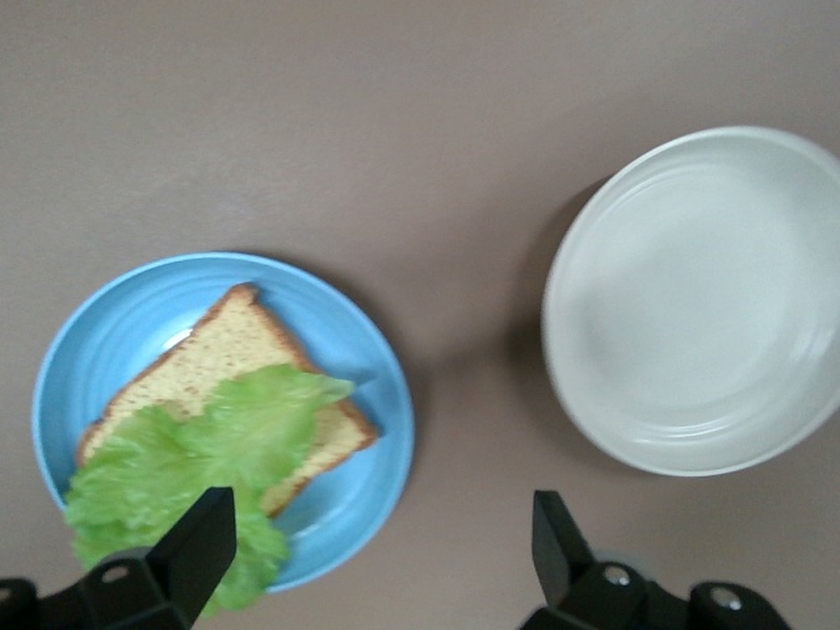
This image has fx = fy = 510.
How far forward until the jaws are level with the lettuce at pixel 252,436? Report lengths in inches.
3.8 in.
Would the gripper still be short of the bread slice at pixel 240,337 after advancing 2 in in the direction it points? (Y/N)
Y.
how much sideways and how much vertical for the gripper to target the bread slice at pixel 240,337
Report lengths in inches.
Left: 3.4 in, up: 1.4 in.
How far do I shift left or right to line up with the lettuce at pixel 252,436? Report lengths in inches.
Left: 3.0 in.
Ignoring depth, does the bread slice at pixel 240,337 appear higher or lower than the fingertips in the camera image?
Higher.
